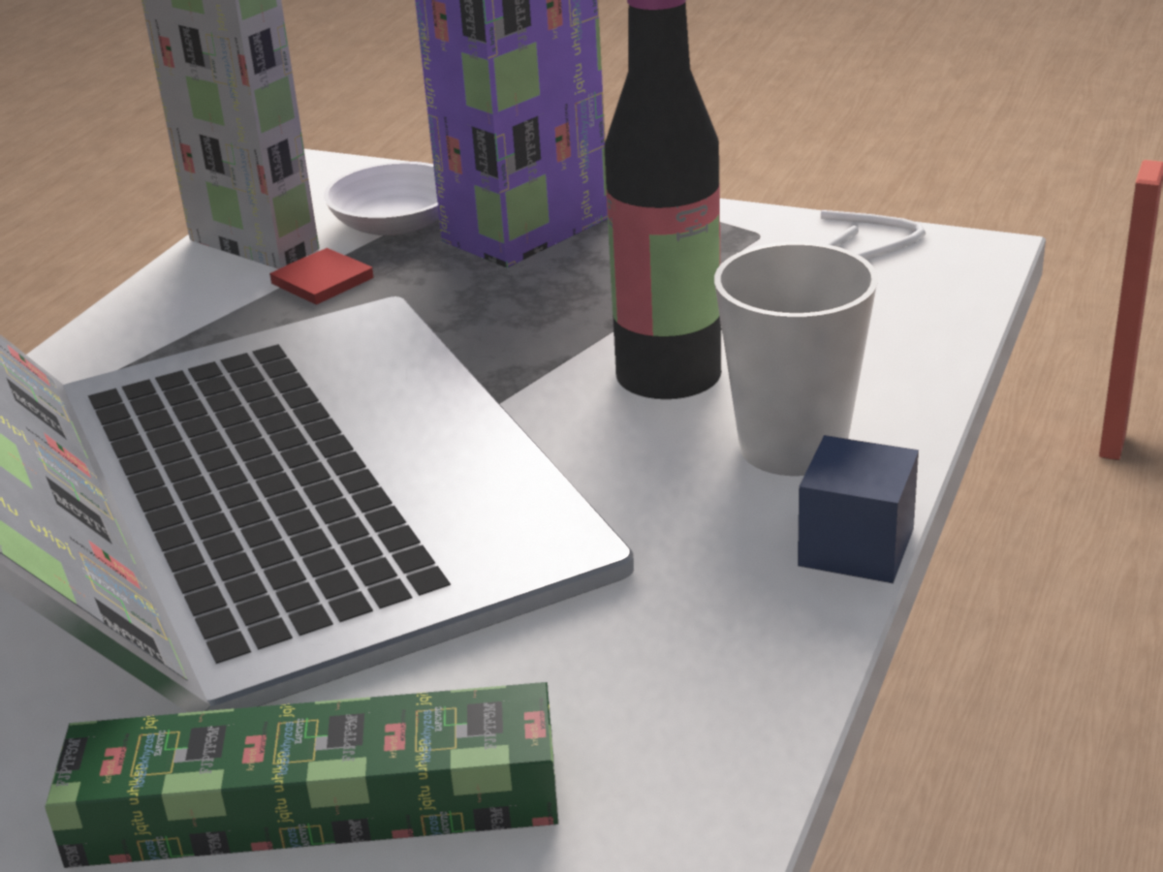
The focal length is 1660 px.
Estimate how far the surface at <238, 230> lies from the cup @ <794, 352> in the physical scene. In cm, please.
around 44.5 centimetres
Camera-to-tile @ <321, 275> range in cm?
around 104.5 centimetres
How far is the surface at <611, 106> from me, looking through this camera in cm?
around 379.6 centimetres
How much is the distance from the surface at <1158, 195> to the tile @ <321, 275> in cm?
around 156.4 centimetres
